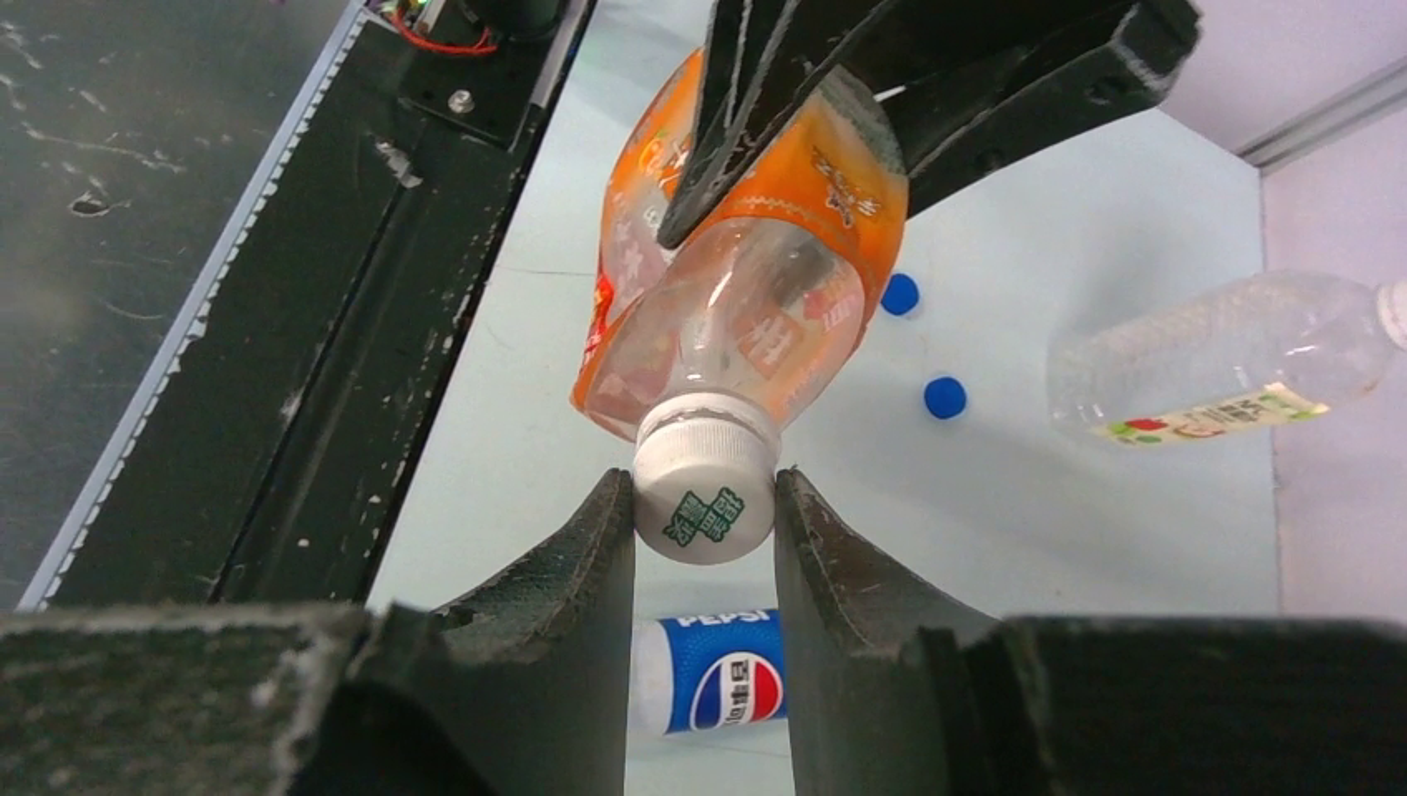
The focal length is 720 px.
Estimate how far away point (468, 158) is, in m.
0.441
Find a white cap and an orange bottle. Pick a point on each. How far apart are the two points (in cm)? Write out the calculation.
White cap: pixel (710, 438), depth ≈ 14.1 cm
Orange bottle: pixel (730, 319), depth ≈ 16.0 cm
Difference in the image plane ≈ 2.6 cm
Depth difference = 16.0 − 14.1 = 1.9 cm
Distance = √(difference in the image plane² + depth difference²) = √(2.6² + 1.9²) = 3.2 cm
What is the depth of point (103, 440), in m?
0.339
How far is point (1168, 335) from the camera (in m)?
0.483
